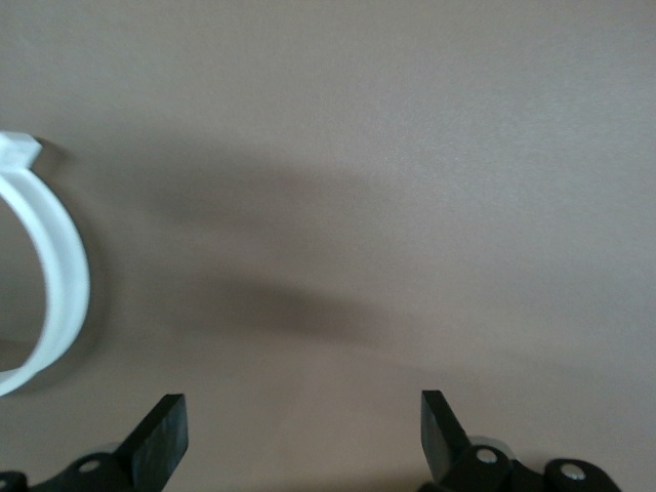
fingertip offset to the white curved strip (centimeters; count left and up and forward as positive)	+15, +7, +6
